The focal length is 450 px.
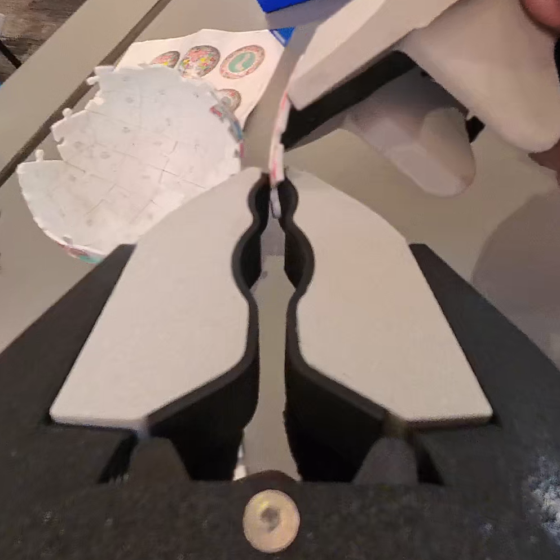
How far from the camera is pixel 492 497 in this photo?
0.060 meters

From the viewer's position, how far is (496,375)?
0.072 metres

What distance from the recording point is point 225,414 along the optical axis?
0.075 meters

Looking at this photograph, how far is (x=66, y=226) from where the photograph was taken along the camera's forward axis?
26.1 cm

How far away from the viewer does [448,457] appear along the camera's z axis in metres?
0.063

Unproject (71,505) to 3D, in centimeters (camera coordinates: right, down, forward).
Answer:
(-2.3, 2.4, 5.5)

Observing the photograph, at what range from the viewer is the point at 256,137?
0.347 meters

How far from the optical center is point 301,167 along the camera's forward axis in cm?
31.7

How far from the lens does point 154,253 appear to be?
9.3 centimetres

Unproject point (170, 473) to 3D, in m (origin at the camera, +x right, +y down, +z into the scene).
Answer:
(-0.014, 0.023, 0.061)

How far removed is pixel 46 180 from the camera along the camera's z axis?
0.258 meters
